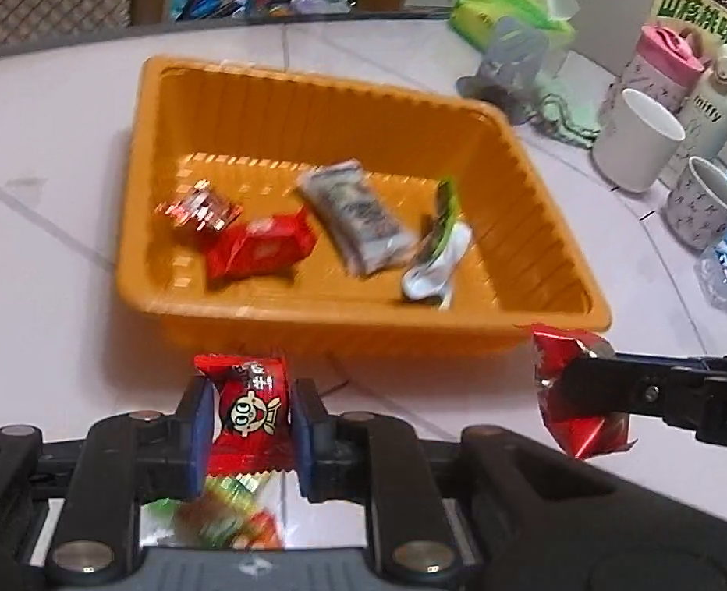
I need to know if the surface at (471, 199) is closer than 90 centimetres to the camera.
Yes
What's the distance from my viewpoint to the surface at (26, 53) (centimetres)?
~41.8 centimetres
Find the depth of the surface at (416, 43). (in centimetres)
~65.6 centimetres
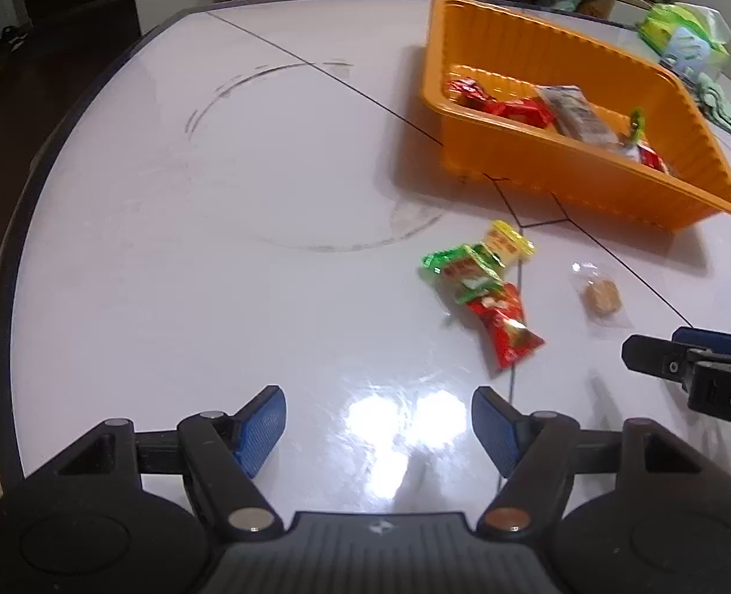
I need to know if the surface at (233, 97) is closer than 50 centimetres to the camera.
Yes
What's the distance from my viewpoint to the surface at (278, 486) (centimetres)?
~19.2 centimetres
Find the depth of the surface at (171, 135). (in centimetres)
~29.9 centimetres
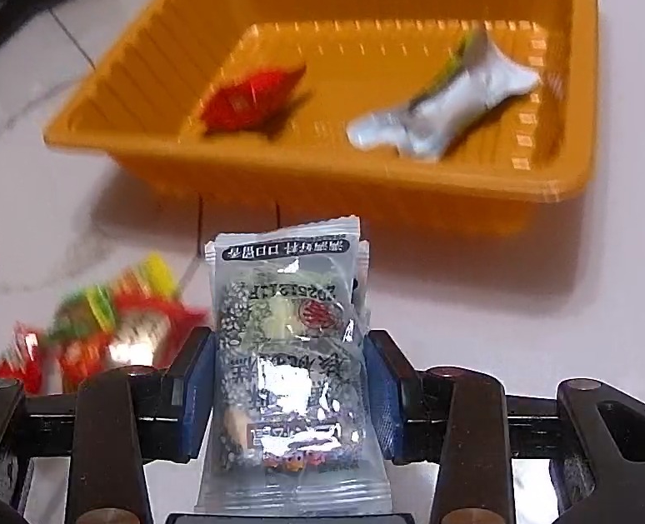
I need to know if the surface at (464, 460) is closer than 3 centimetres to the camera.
No
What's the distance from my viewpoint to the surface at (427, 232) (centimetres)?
~29.9 centimetres
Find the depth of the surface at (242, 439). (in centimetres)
~13.1 centimetres
